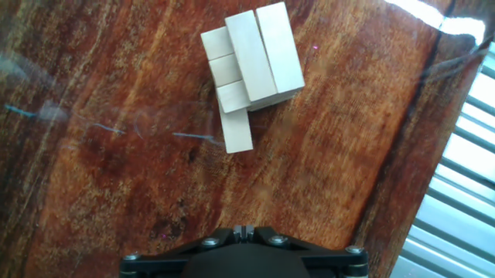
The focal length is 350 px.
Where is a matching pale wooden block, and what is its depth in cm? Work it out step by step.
Location: (215, 38)
Endpoints: (213, 30), (221, 56)
Apparent span = sqrt((221 - 213)^2 + (56 - 30)^2) = 27 px
True span ≈ 2.4 cm
Distance from the camera = focal length * true span / apparent span = 350 * 2.4 / 27 = 31.1 cm
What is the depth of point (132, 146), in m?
0.400
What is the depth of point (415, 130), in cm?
41.1
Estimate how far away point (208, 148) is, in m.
0.403
